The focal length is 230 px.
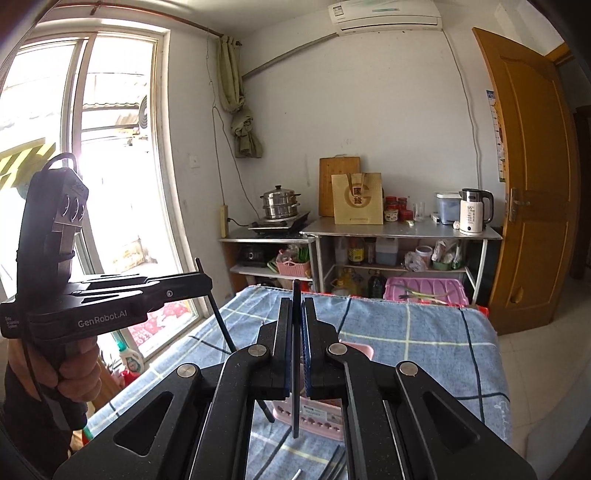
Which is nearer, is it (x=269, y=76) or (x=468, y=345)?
(x=468, y=345)

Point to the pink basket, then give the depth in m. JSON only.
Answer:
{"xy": [318, 417], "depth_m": 0.261}

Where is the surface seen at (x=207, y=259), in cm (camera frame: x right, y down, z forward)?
(-61.7, 7.8, 154.4)

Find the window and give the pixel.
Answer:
[92, 148]

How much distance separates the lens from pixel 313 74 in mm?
1389

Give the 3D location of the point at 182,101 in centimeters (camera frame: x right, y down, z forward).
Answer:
(-75.7, -99.4, 117.1)

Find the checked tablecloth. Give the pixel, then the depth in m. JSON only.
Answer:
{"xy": [406, 332], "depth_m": 0.469}

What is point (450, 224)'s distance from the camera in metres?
1.160

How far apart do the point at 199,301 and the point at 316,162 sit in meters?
1.364

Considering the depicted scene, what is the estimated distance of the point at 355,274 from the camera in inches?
66.55

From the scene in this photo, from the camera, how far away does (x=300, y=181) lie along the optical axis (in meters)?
1.748

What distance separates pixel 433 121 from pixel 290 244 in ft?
4.401

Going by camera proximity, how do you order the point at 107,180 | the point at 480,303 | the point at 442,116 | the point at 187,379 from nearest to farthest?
the point at 187,379 → the point at 480,303 → the point at 442,116 → the point at 107,180

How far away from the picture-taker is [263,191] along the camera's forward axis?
1.904 meters

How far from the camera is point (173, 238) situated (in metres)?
1.375

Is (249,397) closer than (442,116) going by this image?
Yes

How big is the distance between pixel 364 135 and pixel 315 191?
577 millimetres

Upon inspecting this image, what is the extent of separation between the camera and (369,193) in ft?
4.265

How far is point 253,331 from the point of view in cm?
56.4

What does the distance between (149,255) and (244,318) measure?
3721 millimetres
